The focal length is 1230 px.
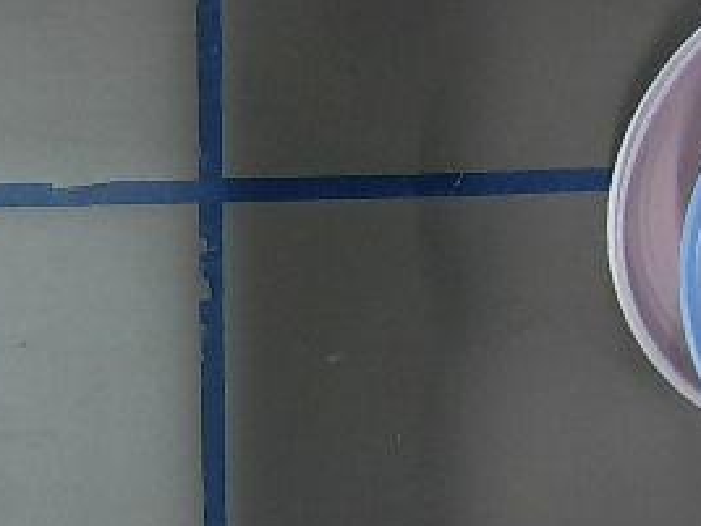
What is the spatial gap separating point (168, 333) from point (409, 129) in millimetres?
132

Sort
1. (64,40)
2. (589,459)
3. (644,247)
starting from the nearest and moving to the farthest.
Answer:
(64,40)
(644,247)
(589,459)

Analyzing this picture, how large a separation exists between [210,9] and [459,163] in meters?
0.121

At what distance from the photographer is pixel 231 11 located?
481 mm

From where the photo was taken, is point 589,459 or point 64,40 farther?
point 589,459

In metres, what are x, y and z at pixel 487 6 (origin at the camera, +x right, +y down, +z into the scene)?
(0.054, -0.103, 0.495)

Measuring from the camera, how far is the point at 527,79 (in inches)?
19.95

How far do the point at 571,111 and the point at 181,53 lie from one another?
6.34 inches

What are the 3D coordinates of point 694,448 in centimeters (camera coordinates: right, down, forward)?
(15.0, 8.2, 57.0)

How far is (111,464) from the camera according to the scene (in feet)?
1.743

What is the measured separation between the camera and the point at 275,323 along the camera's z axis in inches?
20.61

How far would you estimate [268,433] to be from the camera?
538 millimetres

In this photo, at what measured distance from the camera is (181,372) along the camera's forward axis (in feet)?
1.718

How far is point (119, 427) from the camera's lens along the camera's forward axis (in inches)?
20.74

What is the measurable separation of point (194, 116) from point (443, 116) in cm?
10.1

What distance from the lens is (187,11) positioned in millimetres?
478

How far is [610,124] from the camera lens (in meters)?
0.518

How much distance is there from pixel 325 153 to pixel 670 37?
0.479 ft

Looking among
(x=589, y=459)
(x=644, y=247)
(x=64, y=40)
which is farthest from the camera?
(x=589, y=459)

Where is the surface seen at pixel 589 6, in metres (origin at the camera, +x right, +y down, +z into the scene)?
(0.095, -0.103, 0.501)

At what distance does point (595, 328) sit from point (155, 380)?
0.624ft

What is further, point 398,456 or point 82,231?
point 398,456
